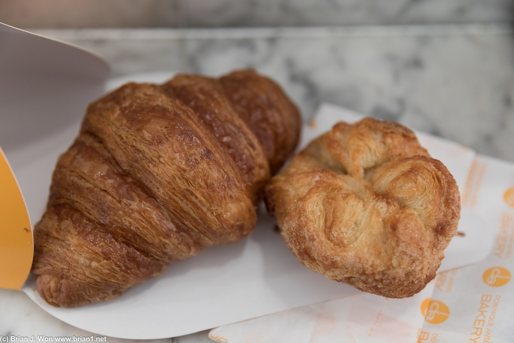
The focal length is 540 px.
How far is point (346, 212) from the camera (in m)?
0.223
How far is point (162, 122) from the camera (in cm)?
23.3
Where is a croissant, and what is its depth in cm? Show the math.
Location: (159, 181)
Edge pixels: (36, 282), (278, 89)
Size in pixels = √((278 - 36)² + (282 - 89)²) = 310 px
Real size ≈ 13.8 cm
Depth = focal length · real size / size in pixels = 540 · 13.8 / 310 = 24.0 cm
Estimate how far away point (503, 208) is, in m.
0.279
